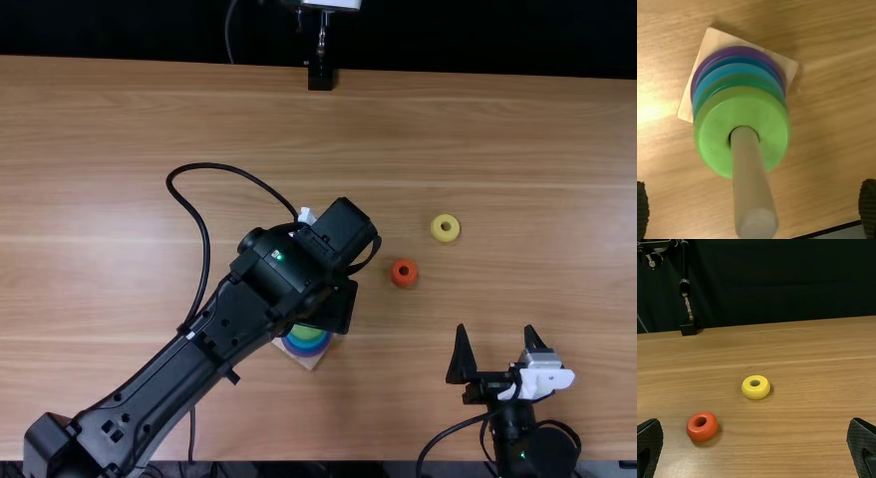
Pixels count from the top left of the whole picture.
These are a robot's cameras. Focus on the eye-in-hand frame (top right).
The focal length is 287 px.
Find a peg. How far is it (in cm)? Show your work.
Position in the image: (752, 191)
Edges: (733, 187), (769, 184)
Span in pixels = √((769 − 733)² + (187 − 184)²) = 36 px
True span ≈ 1.3 cm
Depth = focal length × true span / span in pixels = 287 × 1.3 / 36 = 10.4 cm
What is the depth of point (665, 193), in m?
0.29
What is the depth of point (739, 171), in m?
0.11
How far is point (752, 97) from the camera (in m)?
0.15
